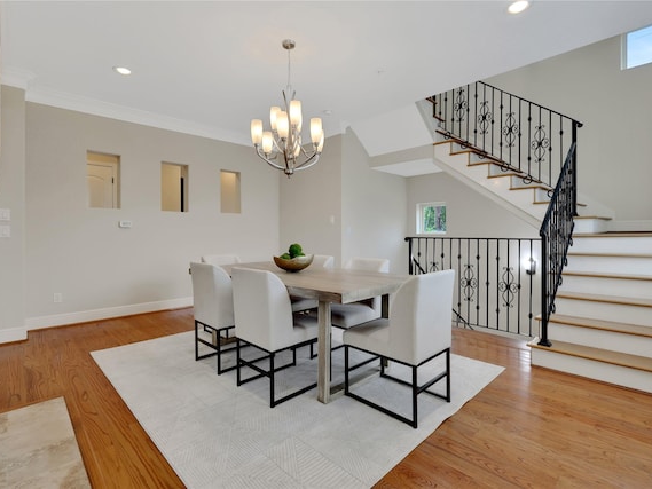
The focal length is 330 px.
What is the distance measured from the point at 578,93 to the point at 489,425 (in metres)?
5.14

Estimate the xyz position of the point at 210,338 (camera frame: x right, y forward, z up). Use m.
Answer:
(-1.21, 3.49, -0.99)

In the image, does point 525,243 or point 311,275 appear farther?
point 525,243

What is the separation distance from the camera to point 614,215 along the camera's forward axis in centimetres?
462

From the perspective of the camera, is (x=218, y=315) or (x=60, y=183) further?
(x=60, y=183)

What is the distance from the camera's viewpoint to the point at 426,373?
261 centimetres

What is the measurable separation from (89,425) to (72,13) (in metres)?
2.87

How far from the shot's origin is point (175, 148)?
15.9 feet

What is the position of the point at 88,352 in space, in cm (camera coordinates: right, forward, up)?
(-225, 314, -102)

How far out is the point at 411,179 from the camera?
6.75 meters

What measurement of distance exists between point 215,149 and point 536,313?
19.5 feet

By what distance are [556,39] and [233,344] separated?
3943mm

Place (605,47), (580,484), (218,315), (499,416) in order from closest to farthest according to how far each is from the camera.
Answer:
(580,484) → (499,416) → (218,315) → (605,47)

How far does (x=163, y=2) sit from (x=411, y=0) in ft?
5.77

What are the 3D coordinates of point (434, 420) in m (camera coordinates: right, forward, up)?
(0.65, 2.01, -1.06)

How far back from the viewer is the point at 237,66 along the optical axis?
10.8ft

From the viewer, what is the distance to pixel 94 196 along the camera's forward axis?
541cm

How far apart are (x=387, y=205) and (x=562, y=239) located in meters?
3.21

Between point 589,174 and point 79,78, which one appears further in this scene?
point 589,174

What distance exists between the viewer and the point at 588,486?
152 cm

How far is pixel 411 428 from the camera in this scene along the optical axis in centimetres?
193

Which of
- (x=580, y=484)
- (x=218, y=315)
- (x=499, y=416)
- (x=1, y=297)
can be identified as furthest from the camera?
(x=1, y=297)

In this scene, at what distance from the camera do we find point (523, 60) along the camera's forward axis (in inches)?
125
